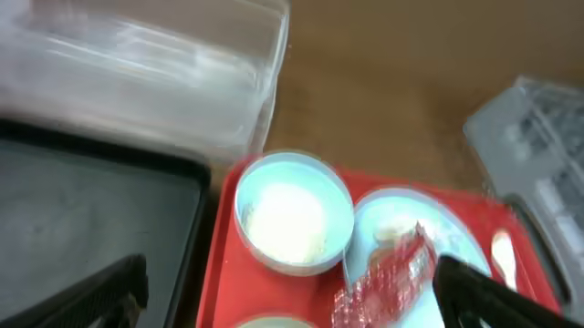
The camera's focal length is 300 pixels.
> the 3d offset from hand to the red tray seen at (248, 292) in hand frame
left by 4.0 centimeters, down by 15.5 centimeters, forward by 12.4 centimeters
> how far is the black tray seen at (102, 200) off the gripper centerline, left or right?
left by 18.2 centimeters
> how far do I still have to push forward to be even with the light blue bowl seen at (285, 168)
roughly 21.7 centimeters
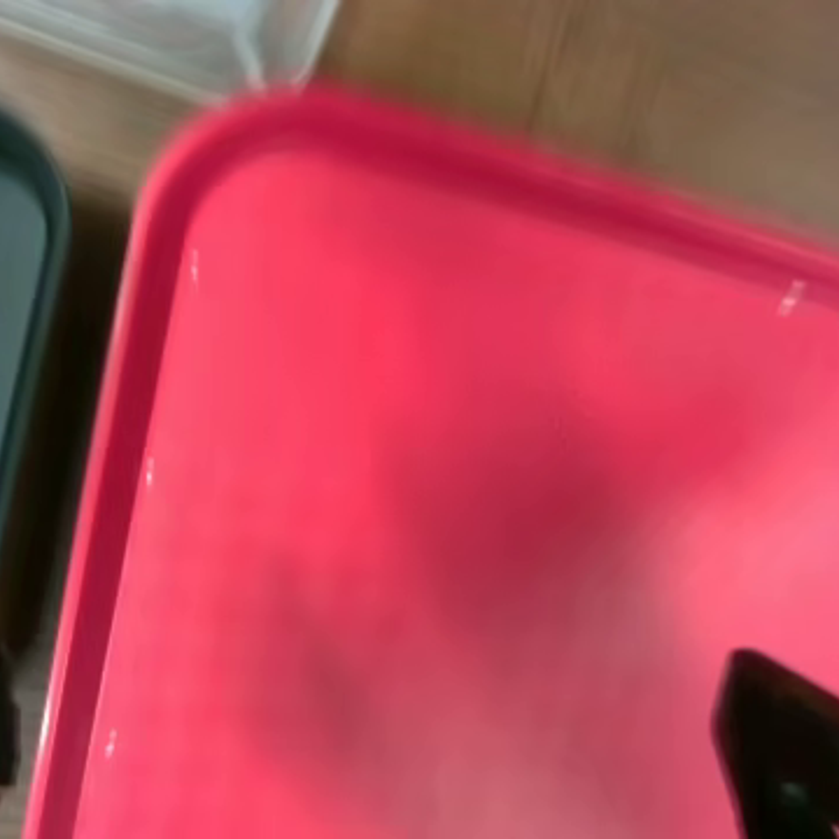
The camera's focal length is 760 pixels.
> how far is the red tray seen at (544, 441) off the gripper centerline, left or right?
right by 5.7 centimeters
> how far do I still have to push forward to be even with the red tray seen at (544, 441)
roughly 14.9 centimeters
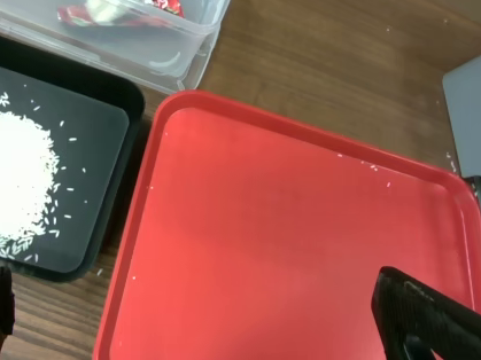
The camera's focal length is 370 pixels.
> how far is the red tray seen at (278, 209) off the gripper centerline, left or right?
right by 8.6 centimeters
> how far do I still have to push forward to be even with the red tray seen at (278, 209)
roughly 25.1 centimeters
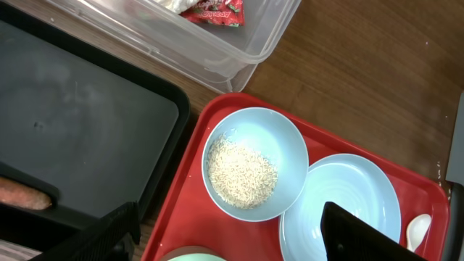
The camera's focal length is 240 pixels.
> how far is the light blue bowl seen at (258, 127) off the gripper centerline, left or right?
right by 3.2 centimeters
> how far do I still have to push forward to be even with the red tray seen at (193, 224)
roughly 12.6 centimeters
